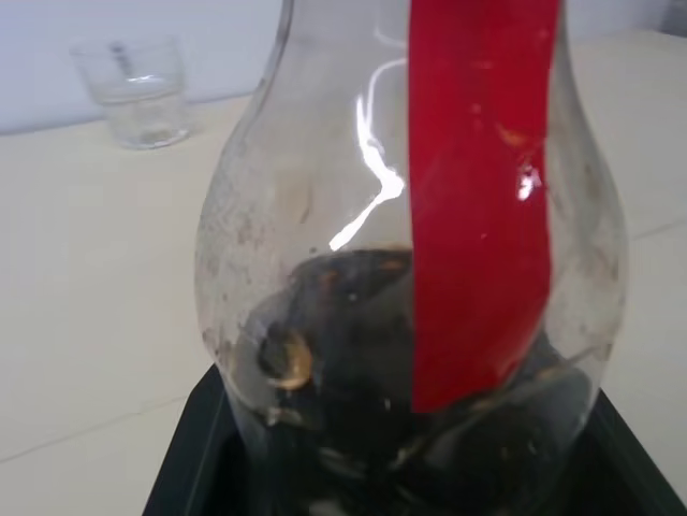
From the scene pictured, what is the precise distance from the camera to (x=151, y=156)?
38.4 cm

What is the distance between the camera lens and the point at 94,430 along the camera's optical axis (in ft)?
0.564

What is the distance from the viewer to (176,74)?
40.3cm

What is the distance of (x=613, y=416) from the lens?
7.4 cm

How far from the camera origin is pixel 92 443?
16.8cm

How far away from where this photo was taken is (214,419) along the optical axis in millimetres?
64

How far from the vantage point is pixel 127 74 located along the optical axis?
0.385 meters

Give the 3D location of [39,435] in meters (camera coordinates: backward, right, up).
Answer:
(-0.172, -0.126, -0.074)

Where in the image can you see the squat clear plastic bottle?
(409, 269)

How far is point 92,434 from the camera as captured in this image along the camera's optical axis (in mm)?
171

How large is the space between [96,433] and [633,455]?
0.606 feet

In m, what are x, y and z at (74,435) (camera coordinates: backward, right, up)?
(-0.171, -0.111, -0.073)
